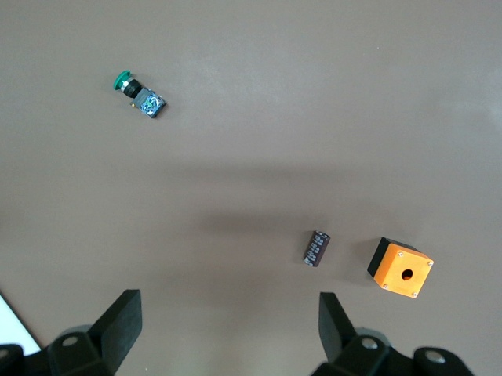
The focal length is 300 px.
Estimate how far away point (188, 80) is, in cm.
50.6
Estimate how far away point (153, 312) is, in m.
0.598
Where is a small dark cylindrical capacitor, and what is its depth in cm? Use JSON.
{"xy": [319, 239], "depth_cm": 55.3}
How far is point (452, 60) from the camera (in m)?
0.515
